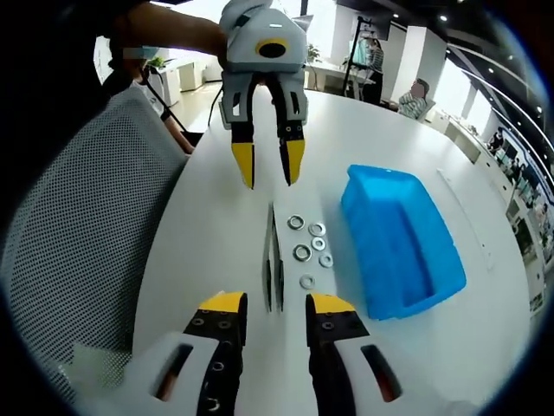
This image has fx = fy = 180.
Prompt: does pixel column 354, row 264 sit closer to the lens than pixel column 260, row 321 does
Answer yes or no.
Response: No.

Prompt: How big is the depth gap between pixel column 326, row 81 and pixel column 143, row 118? Answer in a sentence.
Response: The depth gap between pixel column 143, row 118 and the farther pixel column 326, row 81 is 200.5 centimeters.

Prompt: Say the depth of pixel column 284, row 309. Answer in a sentence.
Response: Pixel column 284, row 309 lies at roughly 14.3 centimeters from the camera.

Prompt: Is pixel column 328, row 313 more than 20 centimeters from where the picture was taken? Answer yes or no.
Response: No.

Prompt: What is the direct line distance between pixel column 328, row 313 and pixel column 284, row 309? Answer in a sentence.
Response: The distance of pixel column 328, row 313 from pixel column 284, row 309 is about 7.3 centimeters.

Prompt: Depth to pixel column 351, row 219, please. Answer in a sentence.
Response: From where the picture was taken, pixel column 351, row 219 is about 19.4 centimeters away.

